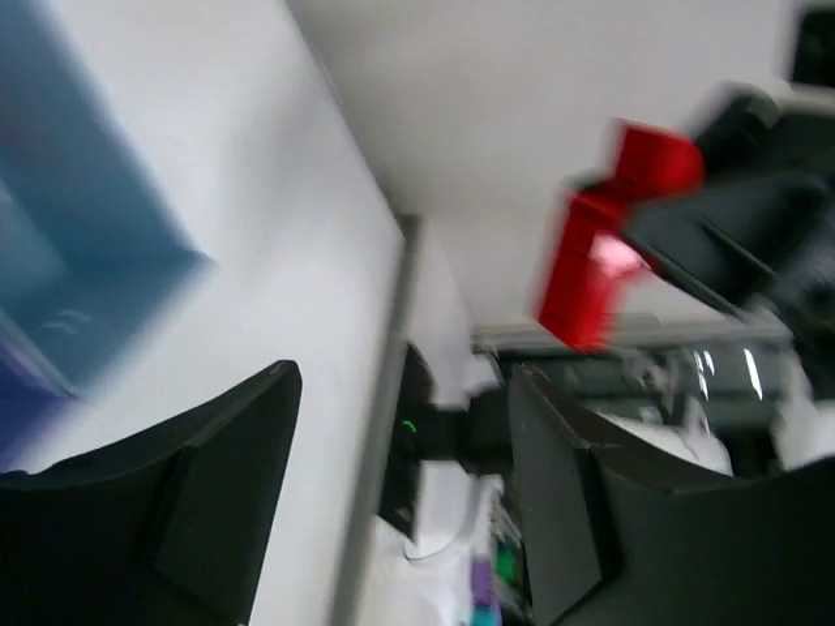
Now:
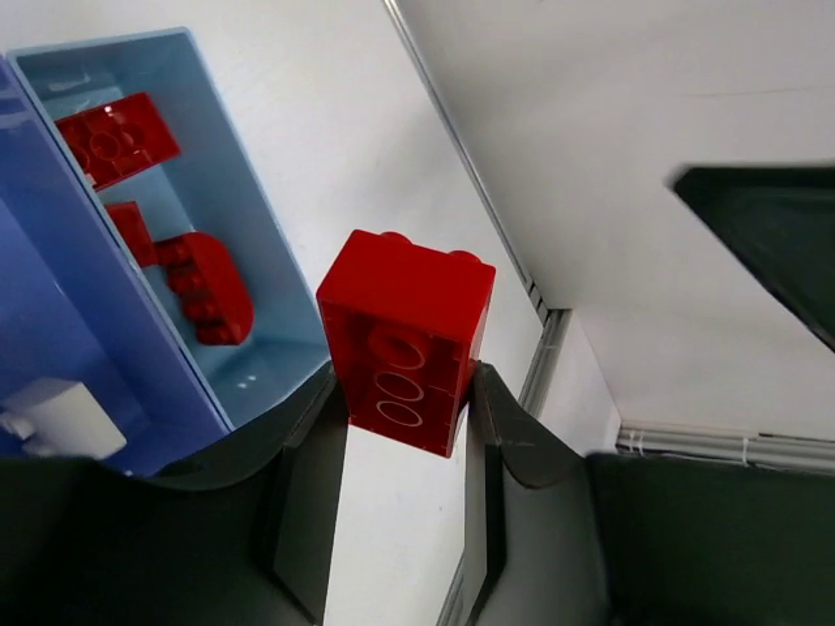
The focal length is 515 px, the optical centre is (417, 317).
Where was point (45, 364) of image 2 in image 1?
out of view
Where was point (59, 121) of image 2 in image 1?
out of view
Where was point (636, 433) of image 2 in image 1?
[489, 336]
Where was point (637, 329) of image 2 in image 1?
[488, 232]
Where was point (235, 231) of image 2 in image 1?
[4, 97]
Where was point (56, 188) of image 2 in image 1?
out of view
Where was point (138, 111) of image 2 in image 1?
out of view
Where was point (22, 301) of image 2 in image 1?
out of view
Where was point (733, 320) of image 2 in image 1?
hidden
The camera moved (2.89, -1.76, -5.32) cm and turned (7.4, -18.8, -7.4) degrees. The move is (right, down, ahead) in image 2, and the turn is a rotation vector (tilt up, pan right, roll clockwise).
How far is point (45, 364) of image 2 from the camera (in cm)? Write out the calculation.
In image 1: out of view, so can't triangulate
Depth ~ 22.9 cm
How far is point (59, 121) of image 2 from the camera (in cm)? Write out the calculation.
In image 1: out of view, so can't triangulate
Depth ~ 22.2 cm
